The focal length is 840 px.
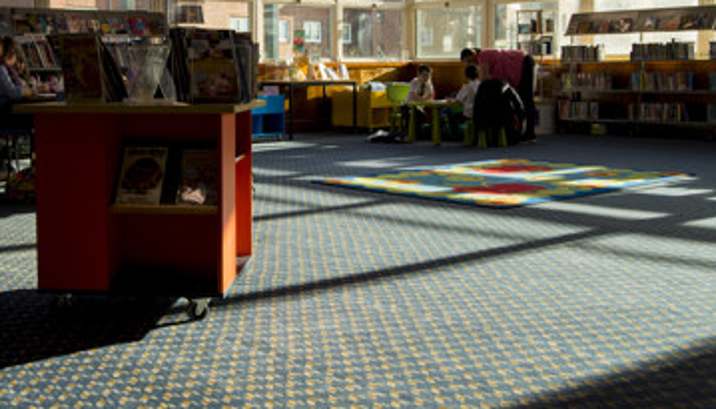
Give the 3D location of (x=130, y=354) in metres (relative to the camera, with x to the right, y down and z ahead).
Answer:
(-0.81, 0.53, 3.03)

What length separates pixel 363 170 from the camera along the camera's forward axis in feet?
27.8

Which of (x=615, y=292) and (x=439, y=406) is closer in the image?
(x=439, y=406)

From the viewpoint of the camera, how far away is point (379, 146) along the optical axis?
36.7 ft

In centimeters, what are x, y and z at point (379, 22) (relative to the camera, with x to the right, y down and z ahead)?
(41, -343, 1581)

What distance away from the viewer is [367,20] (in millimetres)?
15602

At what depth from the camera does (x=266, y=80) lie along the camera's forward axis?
12.9m

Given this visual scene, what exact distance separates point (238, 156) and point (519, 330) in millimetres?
1569

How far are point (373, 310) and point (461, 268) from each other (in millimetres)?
892

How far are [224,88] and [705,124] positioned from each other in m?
10.3

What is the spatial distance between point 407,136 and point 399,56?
456cm

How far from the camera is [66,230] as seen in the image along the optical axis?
11.2ft

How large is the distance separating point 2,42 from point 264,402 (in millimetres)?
4850

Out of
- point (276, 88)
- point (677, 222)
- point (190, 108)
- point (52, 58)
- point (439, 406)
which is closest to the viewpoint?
point (439, 406)

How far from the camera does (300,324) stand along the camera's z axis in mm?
3367

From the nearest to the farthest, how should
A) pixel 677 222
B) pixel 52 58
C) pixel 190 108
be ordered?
pixel 190 108
pixel 677 222
pixel 52 58

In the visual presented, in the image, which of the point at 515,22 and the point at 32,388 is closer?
the point at 32,388

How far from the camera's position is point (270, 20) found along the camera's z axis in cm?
1411

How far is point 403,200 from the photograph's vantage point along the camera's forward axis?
653cm

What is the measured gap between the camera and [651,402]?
8.39ft

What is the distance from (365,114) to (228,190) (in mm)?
10190

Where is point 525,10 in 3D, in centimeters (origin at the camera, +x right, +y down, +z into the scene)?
(292, -338, 1459)

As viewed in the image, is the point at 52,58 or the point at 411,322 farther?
the point at 52,58
